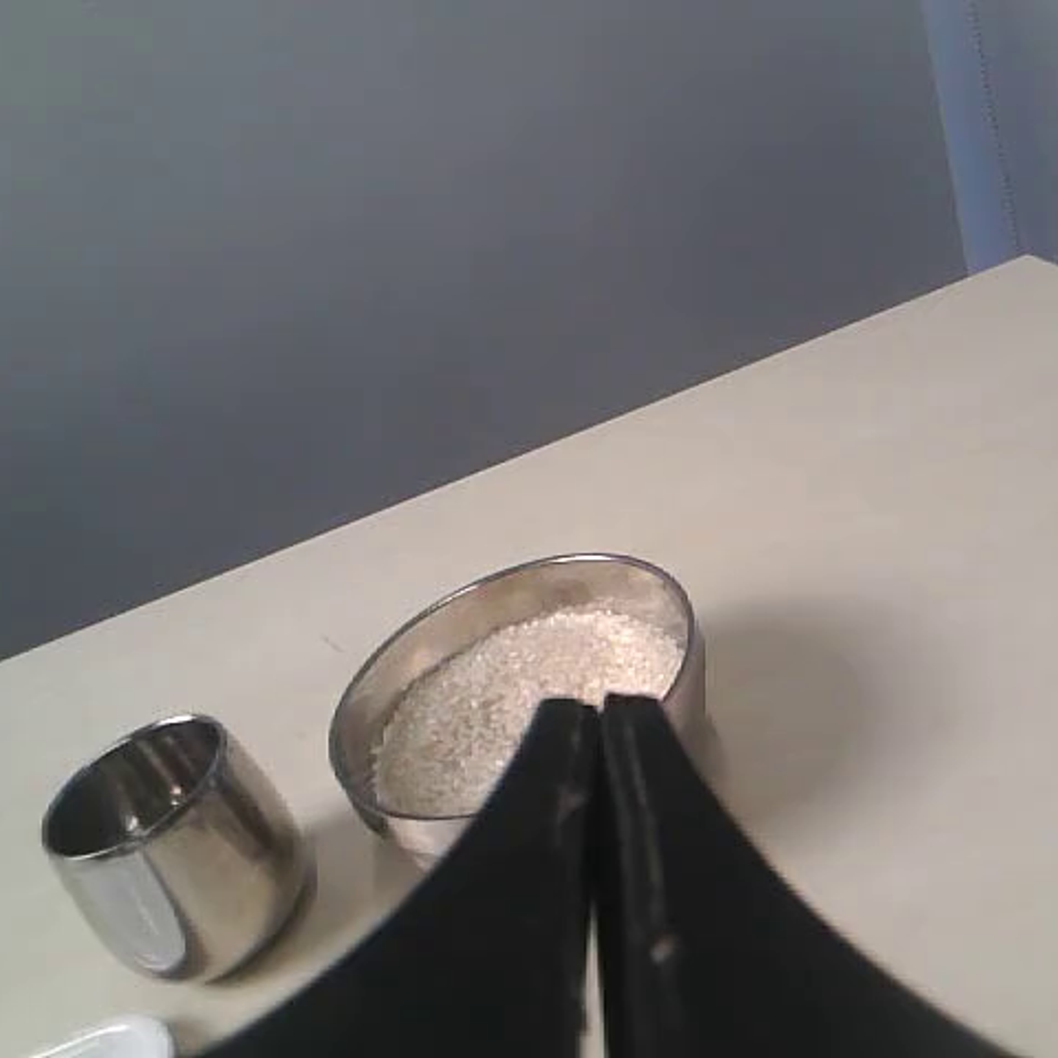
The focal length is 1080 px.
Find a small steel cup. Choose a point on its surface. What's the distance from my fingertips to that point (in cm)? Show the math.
Where the fingertips would meet: pixel (602, 771), depth ≈ 12.0 cm
Small steel cup: pixel (181, 843), depth ≈ 36.2 cm
Ahead = object depth − fingertip depth = 36.2 − 12.0 = 24.2 cm
Right of the fingertips ≈ -14.0 cm
Down from the fingertips ≈ 8.7 cm
Total distance = √(ahead² + right² + down²) = √(24.2² + (-14.0)² + 8.7²) = 29.3 cm
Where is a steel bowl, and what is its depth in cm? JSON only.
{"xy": [516, 702], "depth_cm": 41.5}
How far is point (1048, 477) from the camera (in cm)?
48.9
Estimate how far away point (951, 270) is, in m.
0.951
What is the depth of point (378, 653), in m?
0.418
